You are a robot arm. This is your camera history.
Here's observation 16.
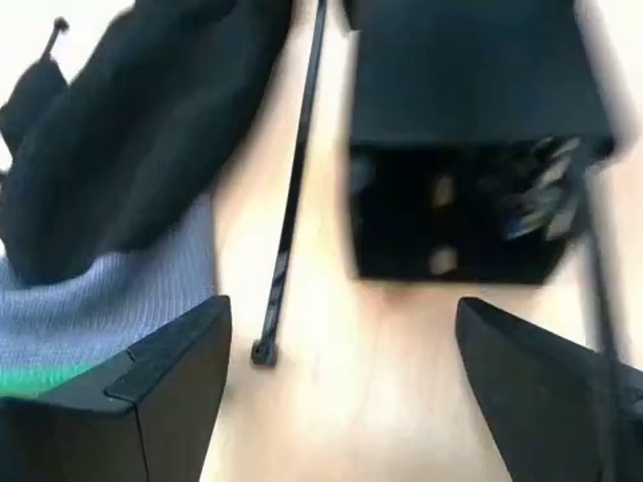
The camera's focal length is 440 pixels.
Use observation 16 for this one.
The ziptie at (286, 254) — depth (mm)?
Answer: 129
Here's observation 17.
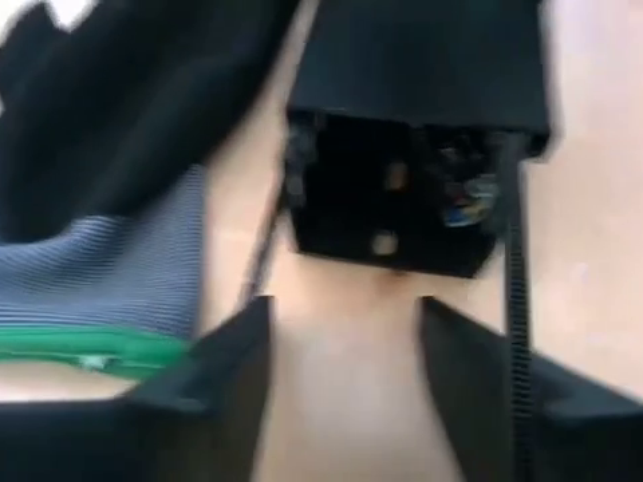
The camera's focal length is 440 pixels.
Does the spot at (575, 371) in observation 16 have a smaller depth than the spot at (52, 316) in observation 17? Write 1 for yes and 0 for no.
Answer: 1
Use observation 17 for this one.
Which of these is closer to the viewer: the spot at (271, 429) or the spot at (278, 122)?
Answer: spot at (271, 429)
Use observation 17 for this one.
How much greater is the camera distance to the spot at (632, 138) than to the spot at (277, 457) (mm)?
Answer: 40
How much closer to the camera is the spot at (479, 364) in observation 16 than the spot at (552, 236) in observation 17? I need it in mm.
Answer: 24
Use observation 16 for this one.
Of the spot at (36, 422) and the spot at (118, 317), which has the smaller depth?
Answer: spot at (36, 422)
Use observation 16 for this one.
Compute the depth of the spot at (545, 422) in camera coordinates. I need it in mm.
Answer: 74
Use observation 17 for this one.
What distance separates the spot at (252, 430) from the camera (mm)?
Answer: 89
